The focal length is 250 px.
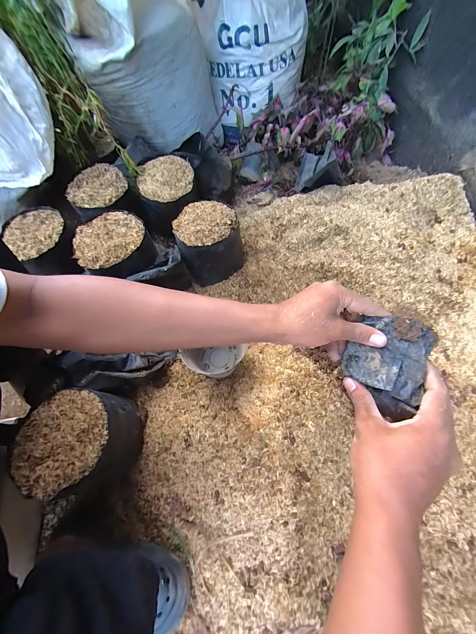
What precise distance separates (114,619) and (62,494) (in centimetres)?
31.8

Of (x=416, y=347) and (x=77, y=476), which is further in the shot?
(x=77, y=476)

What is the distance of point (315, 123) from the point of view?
907mm

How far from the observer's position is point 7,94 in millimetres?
492

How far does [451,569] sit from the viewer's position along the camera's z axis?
1.272 feet

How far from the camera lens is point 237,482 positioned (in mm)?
405

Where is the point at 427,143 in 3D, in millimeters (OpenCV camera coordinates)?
(591, -540, 772)

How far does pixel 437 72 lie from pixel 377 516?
3.904 feet

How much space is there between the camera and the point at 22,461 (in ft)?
1.251

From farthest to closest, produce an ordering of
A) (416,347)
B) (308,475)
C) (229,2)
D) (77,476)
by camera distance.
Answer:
1. (229,2)
2. (308,475)
3. (77,476)
4. (416,347)

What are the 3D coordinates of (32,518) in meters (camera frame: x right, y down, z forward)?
(-0.392, 0.385, 0.474)

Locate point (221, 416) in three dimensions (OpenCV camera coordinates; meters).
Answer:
(-0.032, 0.189, 0.473)

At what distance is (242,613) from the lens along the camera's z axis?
40.1cm

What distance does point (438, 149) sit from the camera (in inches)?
28.01

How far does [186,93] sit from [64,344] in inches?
33.04

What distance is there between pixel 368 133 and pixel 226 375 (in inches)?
40.65

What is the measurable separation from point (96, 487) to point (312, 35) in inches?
76.27

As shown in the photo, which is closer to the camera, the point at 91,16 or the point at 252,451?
the point at 252,451

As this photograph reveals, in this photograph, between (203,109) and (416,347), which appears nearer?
(416,347)

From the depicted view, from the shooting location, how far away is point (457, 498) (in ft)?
1.341

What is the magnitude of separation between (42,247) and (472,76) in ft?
3.769

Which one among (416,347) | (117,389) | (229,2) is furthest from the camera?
(229,2)

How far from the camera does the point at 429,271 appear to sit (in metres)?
0.566
